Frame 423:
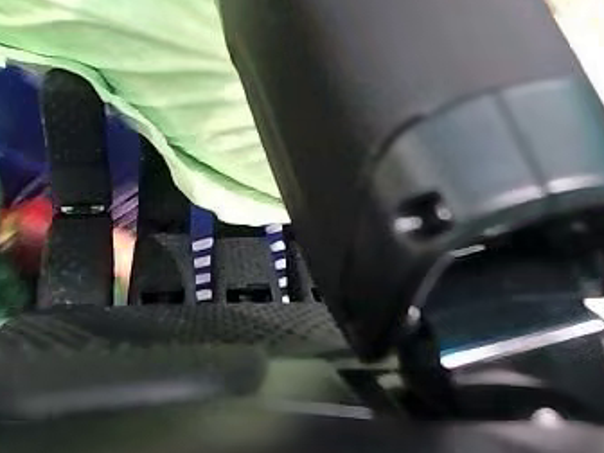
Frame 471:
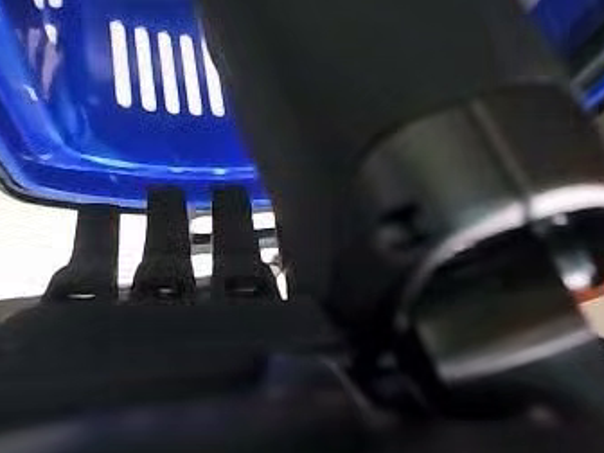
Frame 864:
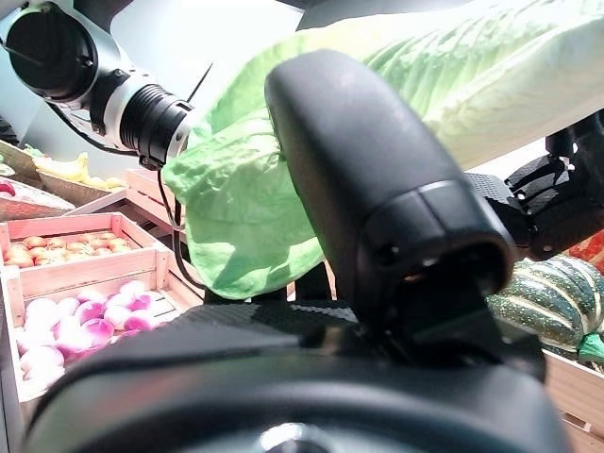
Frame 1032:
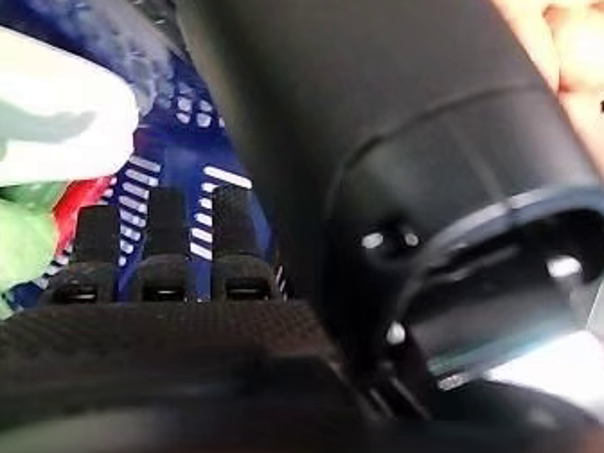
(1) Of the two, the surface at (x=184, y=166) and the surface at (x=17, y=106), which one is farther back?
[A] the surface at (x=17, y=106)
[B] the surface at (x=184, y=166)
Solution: B
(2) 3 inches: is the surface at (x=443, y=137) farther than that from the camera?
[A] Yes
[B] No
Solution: B
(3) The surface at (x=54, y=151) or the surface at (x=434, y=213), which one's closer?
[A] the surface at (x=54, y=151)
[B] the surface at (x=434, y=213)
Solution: B
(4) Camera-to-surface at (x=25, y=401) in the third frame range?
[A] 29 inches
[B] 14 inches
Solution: B
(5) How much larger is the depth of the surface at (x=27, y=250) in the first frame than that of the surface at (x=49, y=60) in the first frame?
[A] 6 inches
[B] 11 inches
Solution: B
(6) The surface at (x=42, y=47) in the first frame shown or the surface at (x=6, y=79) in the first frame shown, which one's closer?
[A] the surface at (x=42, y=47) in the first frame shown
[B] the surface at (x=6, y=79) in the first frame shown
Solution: A
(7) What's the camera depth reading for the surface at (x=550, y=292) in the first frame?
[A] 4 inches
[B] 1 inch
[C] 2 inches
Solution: C
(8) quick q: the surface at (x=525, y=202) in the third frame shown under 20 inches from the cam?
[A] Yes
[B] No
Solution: A
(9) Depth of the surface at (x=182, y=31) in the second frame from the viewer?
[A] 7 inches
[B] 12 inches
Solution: B
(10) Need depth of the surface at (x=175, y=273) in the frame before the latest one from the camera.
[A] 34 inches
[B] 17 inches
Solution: A
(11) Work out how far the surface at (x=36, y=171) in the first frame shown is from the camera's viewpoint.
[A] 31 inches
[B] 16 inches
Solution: B
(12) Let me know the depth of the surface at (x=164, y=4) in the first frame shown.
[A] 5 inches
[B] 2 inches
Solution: A
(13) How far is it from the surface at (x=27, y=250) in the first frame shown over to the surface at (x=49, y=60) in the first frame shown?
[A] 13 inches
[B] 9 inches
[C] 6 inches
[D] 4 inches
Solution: A
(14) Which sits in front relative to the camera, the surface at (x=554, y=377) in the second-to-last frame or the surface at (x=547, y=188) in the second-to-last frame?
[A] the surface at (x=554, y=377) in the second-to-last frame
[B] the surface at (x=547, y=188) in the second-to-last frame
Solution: B
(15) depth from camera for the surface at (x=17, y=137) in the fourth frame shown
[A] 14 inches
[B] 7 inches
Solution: A
